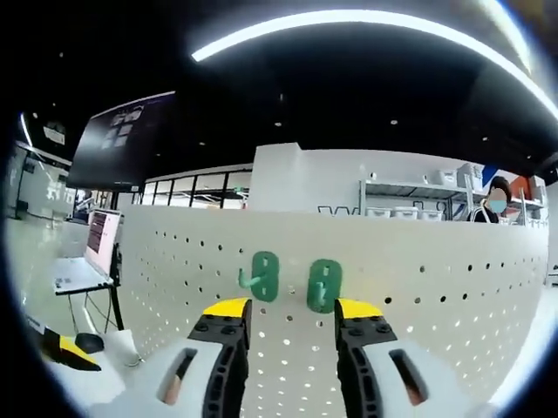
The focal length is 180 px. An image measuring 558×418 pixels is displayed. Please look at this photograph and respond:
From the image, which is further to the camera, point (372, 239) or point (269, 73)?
point (269, 73)

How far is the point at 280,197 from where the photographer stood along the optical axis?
2737 millimetres

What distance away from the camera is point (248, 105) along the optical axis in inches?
89.76

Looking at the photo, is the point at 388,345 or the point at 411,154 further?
the point at 411,154

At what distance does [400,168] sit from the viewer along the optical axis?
229.0 centimetres

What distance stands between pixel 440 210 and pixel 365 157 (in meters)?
1.445

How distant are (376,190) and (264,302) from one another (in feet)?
7.642

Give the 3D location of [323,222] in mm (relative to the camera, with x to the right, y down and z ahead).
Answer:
(26, 7, 142)

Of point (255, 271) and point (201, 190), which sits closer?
point (255, 271)

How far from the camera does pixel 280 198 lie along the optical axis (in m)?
2.735

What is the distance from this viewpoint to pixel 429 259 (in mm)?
110

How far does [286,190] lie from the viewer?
8.972ft

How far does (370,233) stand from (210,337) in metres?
0.123

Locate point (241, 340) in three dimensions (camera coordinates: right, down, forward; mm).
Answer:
(-21, 56, 65)

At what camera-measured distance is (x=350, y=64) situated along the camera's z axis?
1425 millimetres

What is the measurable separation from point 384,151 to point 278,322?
9.785ft

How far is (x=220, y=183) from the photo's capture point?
12.559 feet
